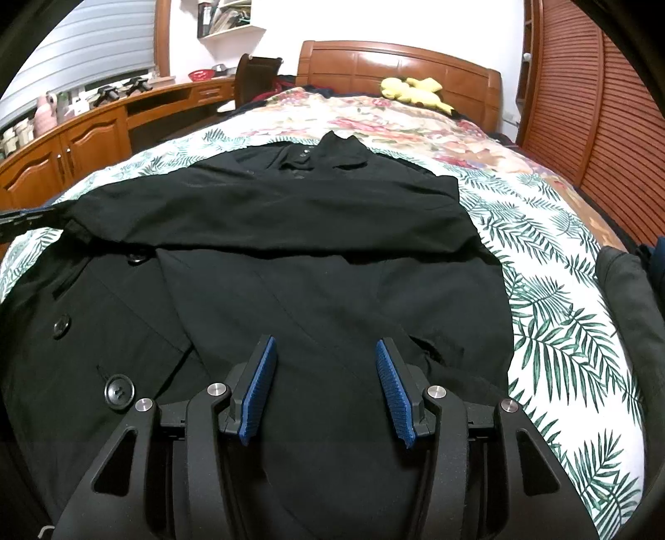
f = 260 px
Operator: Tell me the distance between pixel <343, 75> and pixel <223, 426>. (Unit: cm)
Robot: 195.5
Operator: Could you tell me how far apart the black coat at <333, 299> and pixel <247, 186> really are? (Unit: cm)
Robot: 14.6
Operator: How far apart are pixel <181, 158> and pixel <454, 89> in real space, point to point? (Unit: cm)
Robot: 171.9
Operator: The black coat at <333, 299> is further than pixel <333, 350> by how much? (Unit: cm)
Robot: 3.0
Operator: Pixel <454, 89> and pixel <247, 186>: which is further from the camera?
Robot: pixel <454, 89>
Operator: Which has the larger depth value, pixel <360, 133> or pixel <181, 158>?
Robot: pixel <360, 133>
